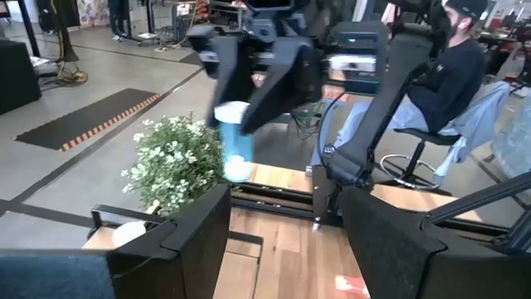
- So is the potted plant located at 176,171 left of the fingers, or right of them?
- Left
- how far do I still have to push forward to be even with the potted plant located at 176,171
Answer in m.
- ~0.28 m
